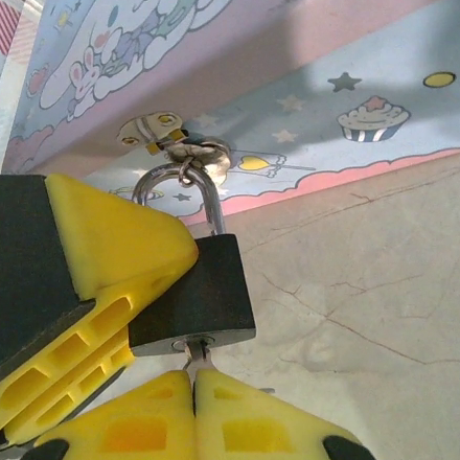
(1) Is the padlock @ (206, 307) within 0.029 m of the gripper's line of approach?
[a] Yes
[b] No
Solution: a
